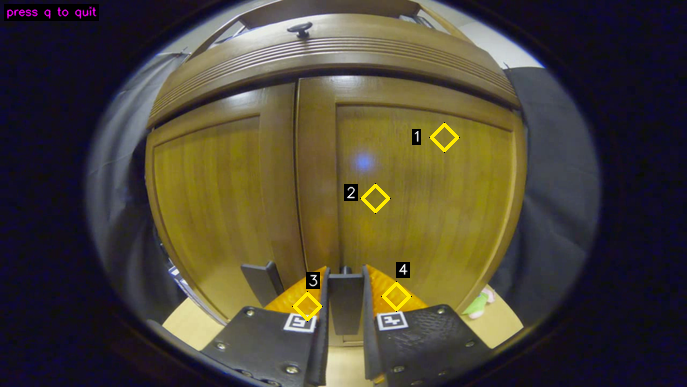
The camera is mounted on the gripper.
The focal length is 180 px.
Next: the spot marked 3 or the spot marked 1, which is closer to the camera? In the comparison between the spot marked 3 and the spot marked 1, the closer to the camera is the spot marked 3.
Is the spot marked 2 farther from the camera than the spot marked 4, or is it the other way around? Seen from the camera, of the spot marked 2 and the spot marked 4 the further one is the spot marked 2.
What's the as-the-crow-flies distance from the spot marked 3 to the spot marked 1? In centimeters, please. The segment joining the spot marked 3 and the spot marked 1 has a length of 18.4 centimetres.
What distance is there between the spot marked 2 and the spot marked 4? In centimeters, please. A straight line from the spot marked 2 to the spot marked 4 would be 9.3 centimetres long.
